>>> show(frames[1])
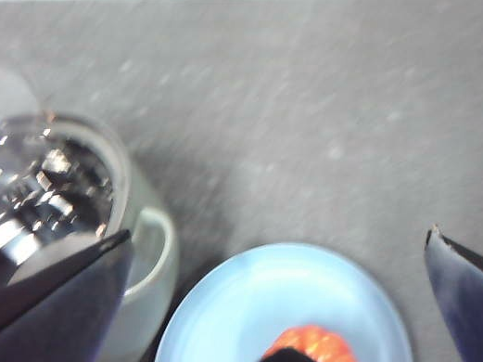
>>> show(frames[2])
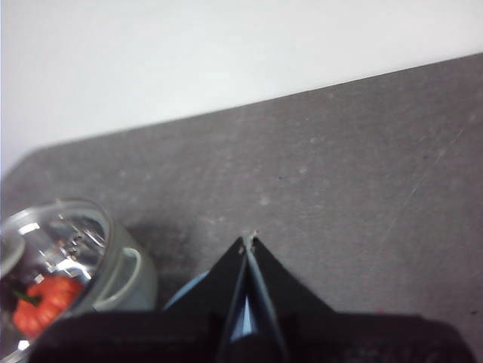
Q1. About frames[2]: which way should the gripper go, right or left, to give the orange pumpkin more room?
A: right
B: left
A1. A

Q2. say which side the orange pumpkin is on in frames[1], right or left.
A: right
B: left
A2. A

